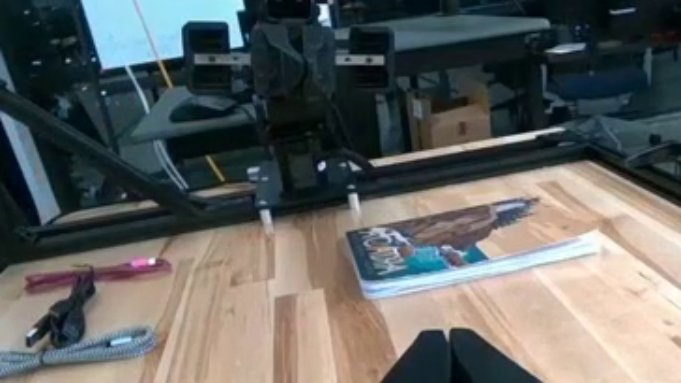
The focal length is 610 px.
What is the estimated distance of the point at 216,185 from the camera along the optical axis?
2.896 ft

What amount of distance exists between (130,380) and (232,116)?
67.5 centimetres

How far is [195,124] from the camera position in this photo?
3.505 feet

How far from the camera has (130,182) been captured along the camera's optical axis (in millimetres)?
730

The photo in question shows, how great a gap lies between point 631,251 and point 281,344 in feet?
1.004

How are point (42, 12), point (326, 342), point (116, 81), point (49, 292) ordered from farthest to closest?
1. point (42, 12)
2. point (116, 81)
3. point (49, 292)
4. point (326, 342)

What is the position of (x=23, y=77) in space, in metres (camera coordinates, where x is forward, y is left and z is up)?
(3.529, 1.711, 0.608)

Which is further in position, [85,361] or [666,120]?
[666,120]

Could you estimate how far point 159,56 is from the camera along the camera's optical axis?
293.8 centimetres

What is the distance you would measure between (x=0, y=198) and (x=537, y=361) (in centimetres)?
62.1

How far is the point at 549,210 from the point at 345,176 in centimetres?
25.4

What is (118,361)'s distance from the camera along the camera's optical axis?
0.476 meters

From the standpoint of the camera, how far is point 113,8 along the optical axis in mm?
2996

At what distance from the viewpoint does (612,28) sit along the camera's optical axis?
2177 millimetres

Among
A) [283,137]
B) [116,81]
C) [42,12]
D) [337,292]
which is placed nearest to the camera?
[337,292]

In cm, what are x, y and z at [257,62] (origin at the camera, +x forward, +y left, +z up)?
(57.7, 7.4, 11.6)

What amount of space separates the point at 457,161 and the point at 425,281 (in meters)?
0.326

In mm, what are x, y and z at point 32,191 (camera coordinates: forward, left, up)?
(3504, 1678, -10)

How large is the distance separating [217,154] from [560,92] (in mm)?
2632

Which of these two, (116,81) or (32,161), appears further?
(32,161)

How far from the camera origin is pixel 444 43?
1083mm

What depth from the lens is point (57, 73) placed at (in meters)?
3.557
